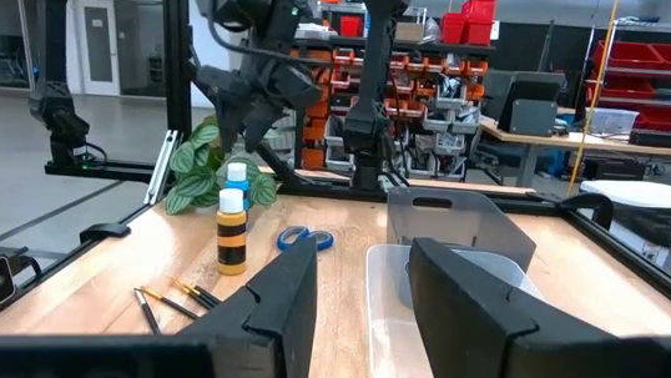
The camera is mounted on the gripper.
The point at column 30, row 166 has a depth from the camera of 341 centimetres.
The camera depth at the point at column 232, row 270 is 47 centimetres.
Measured from the camera, the farther of the point at column 502, row 74 and the point at column 261, row 265 is the point at column 502, row 74.
The point at column 225, row 29 is at a depth of 49 centimetres.
